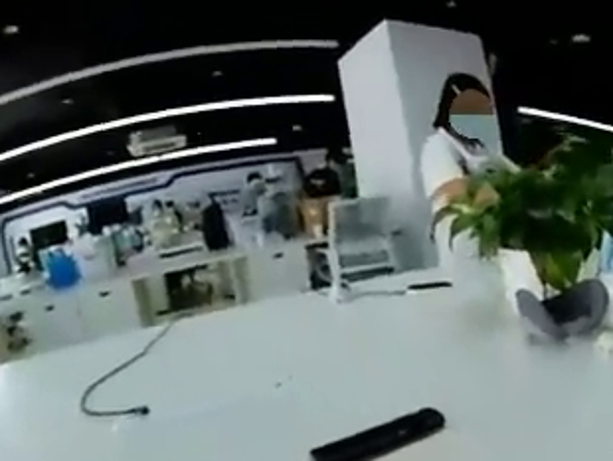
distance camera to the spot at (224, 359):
73 cm.
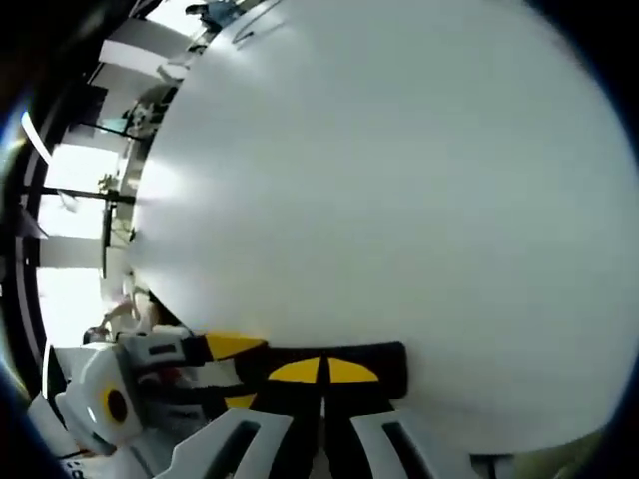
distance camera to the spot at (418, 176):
12 cm.
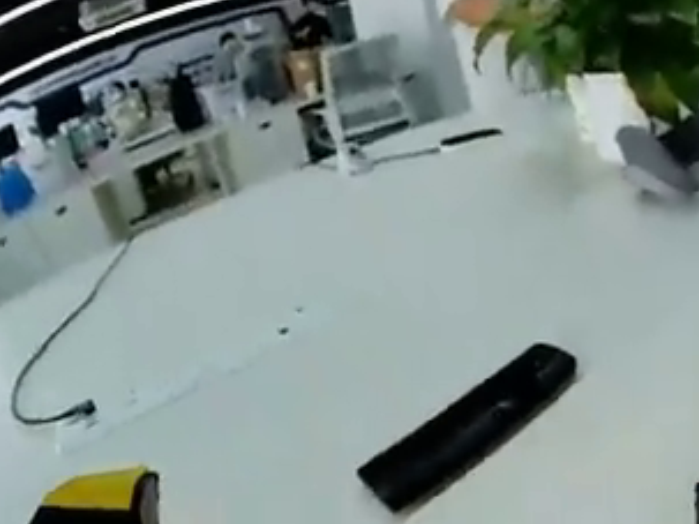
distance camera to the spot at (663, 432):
22 cm.
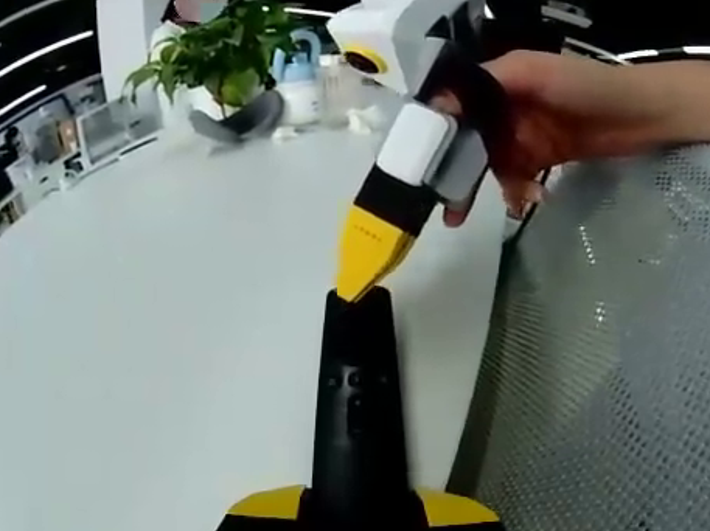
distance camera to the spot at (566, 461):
10 cm.
